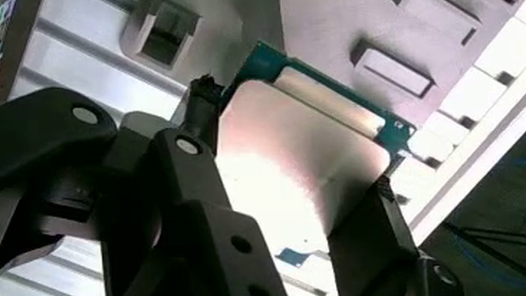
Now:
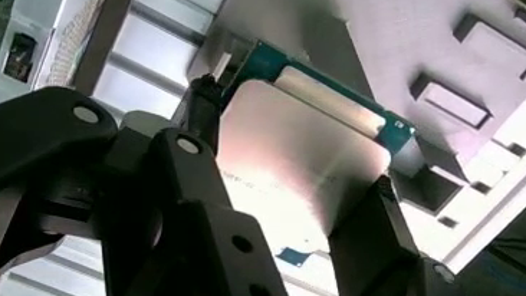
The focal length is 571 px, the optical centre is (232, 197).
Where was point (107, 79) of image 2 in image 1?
[38, 48]
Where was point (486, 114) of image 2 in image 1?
[429, 82]
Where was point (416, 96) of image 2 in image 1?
[354, 63]
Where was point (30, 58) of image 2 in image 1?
out of view
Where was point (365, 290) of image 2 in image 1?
on the gripper
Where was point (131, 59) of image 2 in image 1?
[60, 26]
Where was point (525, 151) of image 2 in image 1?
[474, 123]
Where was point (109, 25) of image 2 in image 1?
out of view
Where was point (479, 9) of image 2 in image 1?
out of view
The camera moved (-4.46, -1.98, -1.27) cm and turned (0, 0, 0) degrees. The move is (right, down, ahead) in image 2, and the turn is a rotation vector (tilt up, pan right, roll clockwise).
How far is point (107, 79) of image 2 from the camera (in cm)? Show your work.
Same point in image 1: (38, 48)
Lens distortion: small
Corrected for the turn = (38, 48) rotated by (0, 0, 0) degrees = (38, 48)
Disparity in x = 38 - 107 = -69 px
Pixels from centre = 38 - 232 = -194 px
Depth = (focal length * move right - pixels from centre * move ahead) / disparity = (571 * (-4.46) - (-194) * (-1.27)) / (-69) = (-2546.66 - 246.38) / (-69) = -2793.04 / (-69) = 40.5 cm
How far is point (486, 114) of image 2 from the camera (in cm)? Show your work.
Same point in image 1: (429, 82)
Lens distortion: small
Corrected for the turn = (429, 82) rotated by (0, 0, 0) degrees = (429, 82)
Disparity in x = 429 - 486 = -57 px
Pixels from centre = 429 - 232 = 197 px
Depth = (focal length * move right - pixels from centre * move ahead) / disparity = (571 * (-4.46) - 197 * (-1.27)) / (-57) = (-2546.66 - (-250.19)) / (-57) = -2296.47 / (-57) = 40.3 cm
